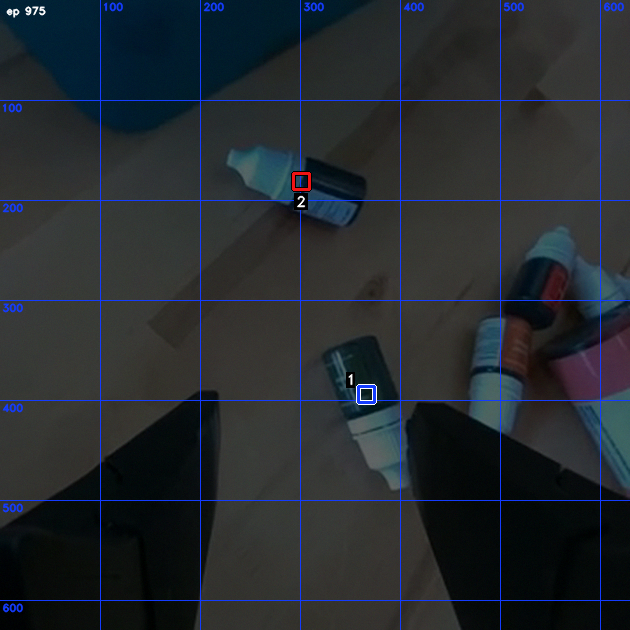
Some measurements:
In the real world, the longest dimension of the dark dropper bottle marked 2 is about 1.9 in.
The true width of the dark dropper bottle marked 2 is 0.7 in.
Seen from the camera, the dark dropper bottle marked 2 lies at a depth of 7.5 in.
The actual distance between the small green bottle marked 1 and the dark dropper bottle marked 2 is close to 2.9 in.
